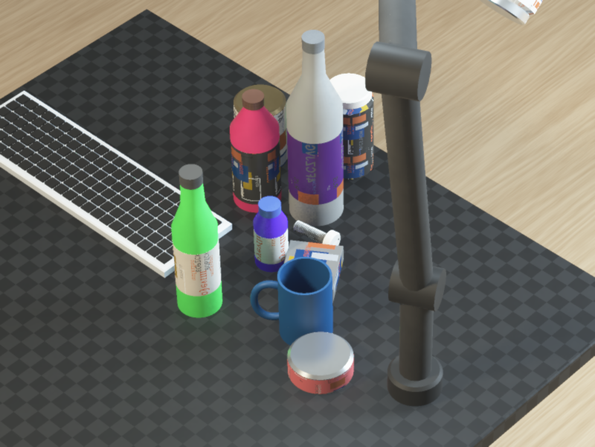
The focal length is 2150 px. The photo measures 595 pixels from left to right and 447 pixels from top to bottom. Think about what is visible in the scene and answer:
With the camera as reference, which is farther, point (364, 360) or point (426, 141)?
point (426, 141)

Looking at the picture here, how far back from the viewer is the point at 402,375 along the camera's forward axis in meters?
2.722

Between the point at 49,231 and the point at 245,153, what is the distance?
0.298m

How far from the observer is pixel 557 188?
4.007 metres

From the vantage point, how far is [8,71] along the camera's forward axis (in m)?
4.298

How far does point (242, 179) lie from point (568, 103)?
4.501 feet

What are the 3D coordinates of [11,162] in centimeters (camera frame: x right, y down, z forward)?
(-40.9, -8.8, 307.3)

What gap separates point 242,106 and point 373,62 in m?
0.753

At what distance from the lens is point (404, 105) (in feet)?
7.557

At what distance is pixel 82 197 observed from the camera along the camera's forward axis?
301.0cm

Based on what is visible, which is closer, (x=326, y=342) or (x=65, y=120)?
(x=326, y=342)

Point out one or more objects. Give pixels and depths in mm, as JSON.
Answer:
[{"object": "bottle", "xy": [254, 153], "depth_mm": 2931}, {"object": "bolt", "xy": [317, 234], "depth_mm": 2940}]

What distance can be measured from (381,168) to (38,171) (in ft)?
1.603

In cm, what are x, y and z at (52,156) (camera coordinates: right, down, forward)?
(-35.1, -9.6, 307.7)

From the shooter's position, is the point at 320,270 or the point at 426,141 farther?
the point at 426,141

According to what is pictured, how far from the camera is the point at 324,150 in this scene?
9.485ft

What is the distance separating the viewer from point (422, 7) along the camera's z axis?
4.424 m

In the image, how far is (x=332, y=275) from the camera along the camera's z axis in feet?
9.080
